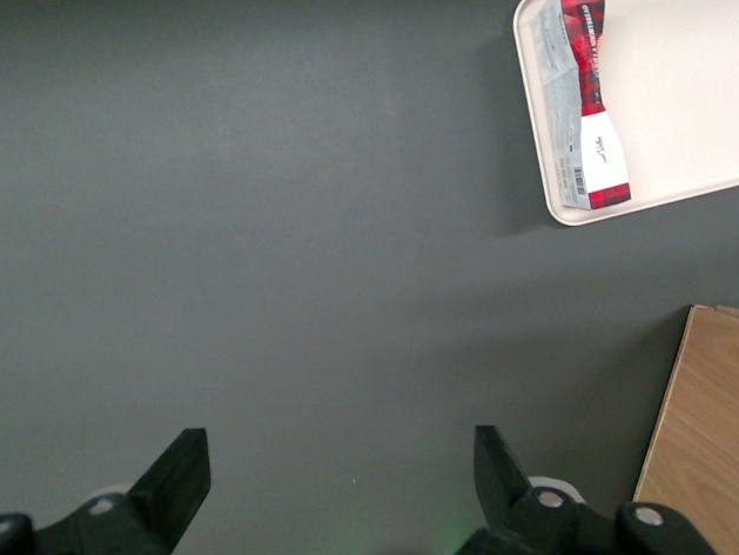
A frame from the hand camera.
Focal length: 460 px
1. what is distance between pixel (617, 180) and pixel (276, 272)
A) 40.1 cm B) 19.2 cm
A) 40.1 cm
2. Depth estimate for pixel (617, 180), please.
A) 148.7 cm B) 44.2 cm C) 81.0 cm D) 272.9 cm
B) 44.2 cm
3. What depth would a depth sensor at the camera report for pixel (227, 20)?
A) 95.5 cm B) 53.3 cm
B) 53.3 cm
